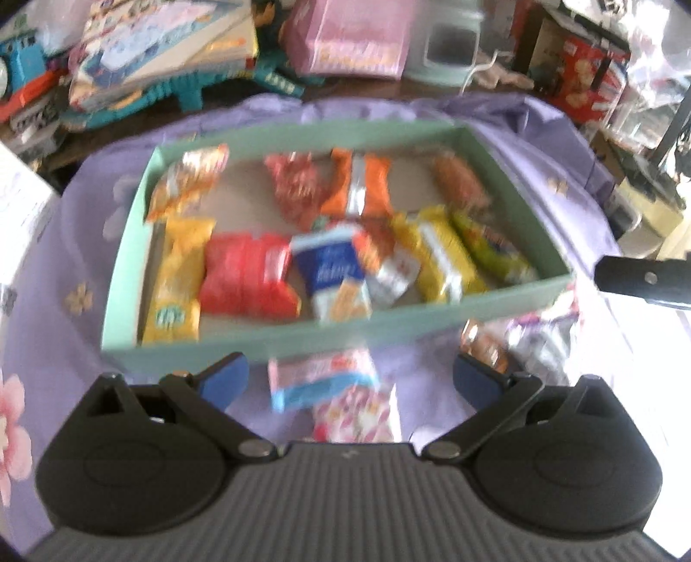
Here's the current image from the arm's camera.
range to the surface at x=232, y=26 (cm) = 35.9
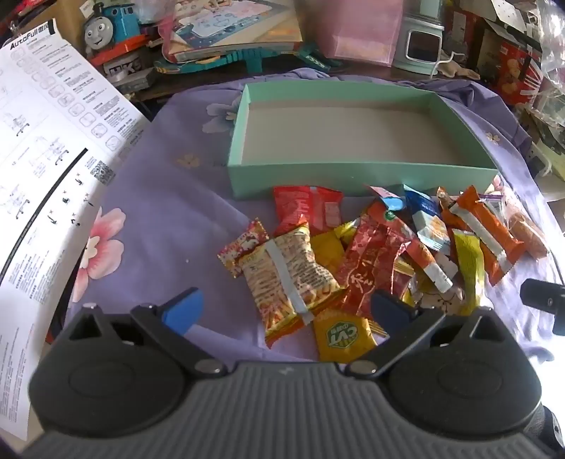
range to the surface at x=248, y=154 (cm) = 38.0
